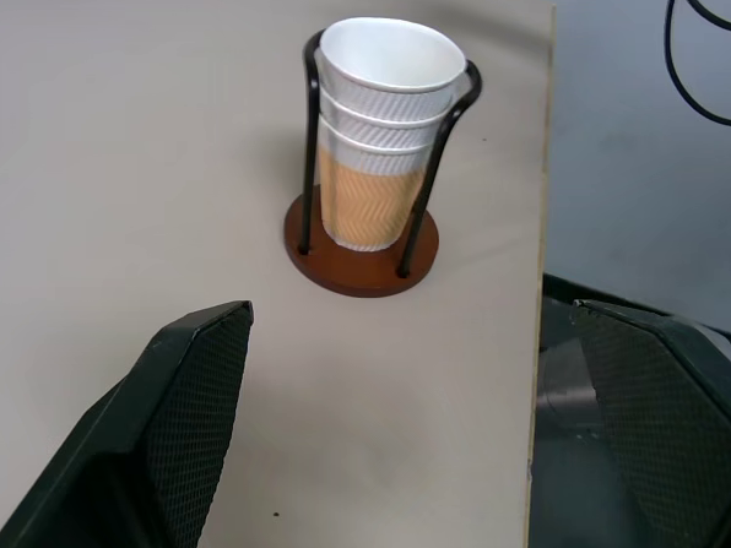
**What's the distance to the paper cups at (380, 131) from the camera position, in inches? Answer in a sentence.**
From where the picture was taken, the paper cups at (380, 131) is about 9.3 in away.

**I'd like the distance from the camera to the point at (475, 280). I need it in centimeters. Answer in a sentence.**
The estimated depth of the point at (475, 280) from the camera is 32.7 cm.

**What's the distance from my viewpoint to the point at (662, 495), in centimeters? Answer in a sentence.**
From the viewpoint of this photo, the point at (662, 495) is 7.4 cm away.

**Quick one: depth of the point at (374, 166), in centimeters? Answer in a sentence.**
The range from the camera to the point at (374, 166) is 25.7 cm.

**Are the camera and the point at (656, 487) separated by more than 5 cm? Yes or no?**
yes

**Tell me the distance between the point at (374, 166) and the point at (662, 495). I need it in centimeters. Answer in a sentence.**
The segment joining the point at (374, 166) and the point at (662, 495) has a length of 20.9 cm.

